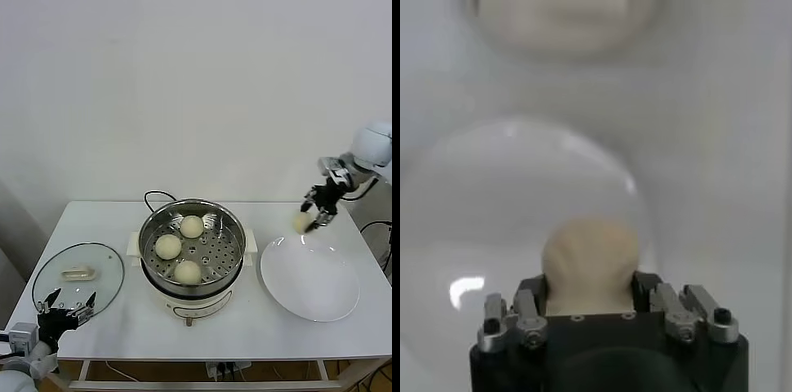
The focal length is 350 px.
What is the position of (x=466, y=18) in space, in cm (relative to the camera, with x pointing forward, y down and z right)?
(42.0, -21.6, -15.8)

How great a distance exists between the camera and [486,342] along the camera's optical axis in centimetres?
13.6

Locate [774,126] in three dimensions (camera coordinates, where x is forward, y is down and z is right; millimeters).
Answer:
(519, -99, 254)

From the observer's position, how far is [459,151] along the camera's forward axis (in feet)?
1.275

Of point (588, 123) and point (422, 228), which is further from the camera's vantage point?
point (588, 123)

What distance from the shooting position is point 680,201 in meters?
0.473

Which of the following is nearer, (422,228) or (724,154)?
(422,228)

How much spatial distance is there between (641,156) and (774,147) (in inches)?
7.94

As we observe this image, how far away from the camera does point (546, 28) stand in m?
0.440

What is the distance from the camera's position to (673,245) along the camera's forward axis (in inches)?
18.31

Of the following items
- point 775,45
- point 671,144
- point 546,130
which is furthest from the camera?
point 775,45

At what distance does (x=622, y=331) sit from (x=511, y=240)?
280mm

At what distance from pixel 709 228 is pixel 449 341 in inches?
13.89

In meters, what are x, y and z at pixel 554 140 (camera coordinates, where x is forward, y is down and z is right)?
(0.418, -0.066, -0.049)

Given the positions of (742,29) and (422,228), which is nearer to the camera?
(422,228)

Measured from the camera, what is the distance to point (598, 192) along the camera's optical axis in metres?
0.432

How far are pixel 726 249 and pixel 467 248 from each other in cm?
33.6

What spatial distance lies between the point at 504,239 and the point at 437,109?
0.565 ft

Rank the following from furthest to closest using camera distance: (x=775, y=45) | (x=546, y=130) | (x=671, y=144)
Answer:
(x=775, y=45)
(x=671, y=144)
(x=546, y=130)

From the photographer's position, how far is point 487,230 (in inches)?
15.79

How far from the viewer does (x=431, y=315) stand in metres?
0.377

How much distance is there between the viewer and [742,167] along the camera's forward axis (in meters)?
0.501

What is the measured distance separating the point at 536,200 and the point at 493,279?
0.344ft
